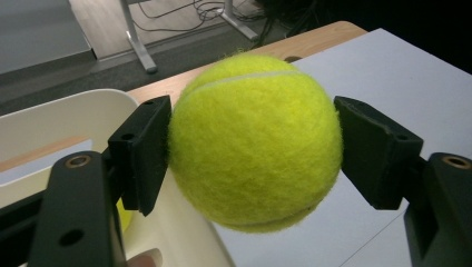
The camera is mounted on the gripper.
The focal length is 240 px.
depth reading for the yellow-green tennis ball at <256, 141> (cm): 6.0
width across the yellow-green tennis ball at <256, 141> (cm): 5.3
